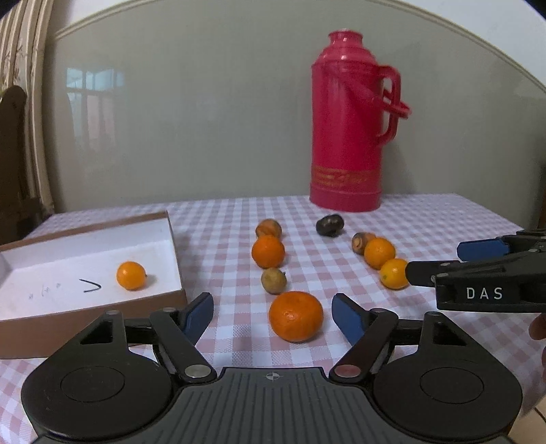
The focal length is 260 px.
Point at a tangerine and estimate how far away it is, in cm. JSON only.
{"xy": [296, 315], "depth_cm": 17.6}
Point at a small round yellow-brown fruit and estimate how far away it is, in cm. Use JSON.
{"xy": [273, 279], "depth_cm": 23.7}
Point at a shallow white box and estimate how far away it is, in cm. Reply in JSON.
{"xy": [57, 281], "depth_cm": 24.0}
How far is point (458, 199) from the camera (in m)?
0.556
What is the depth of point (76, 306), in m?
0.206
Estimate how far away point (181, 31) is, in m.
0.417
